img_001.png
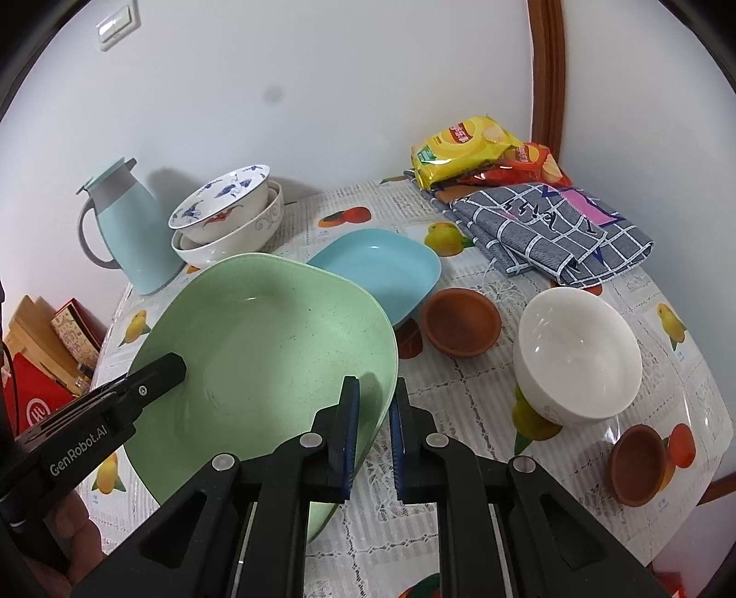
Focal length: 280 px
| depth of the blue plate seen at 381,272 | 0.33 metres |
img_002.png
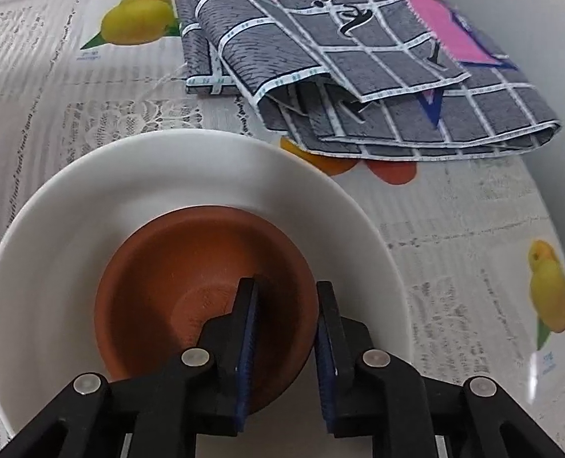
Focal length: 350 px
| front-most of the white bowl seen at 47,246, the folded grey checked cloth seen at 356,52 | The white bowl |
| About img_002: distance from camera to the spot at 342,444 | 0.09 metres |
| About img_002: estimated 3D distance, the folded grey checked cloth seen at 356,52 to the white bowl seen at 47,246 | 0.19 metres |
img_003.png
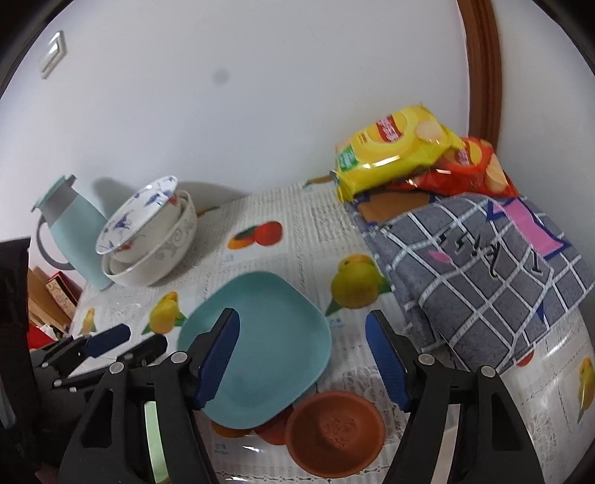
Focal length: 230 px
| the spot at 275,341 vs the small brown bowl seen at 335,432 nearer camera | The small brown bowl seen at 335,432 |
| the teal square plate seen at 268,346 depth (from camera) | 0.21 metres |
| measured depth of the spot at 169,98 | 0.27 metres |
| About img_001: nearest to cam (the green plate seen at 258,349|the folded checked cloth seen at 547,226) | The green plate |
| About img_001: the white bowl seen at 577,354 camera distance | 0.22 metres |
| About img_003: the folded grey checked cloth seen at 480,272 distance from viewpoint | 0.17 metres |
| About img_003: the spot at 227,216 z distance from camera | 0.39 metres |
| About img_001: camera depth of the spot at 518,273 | 0.30 metres |
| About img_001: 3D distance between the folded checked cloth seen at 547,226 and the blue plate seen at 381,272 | 0.23 metres |
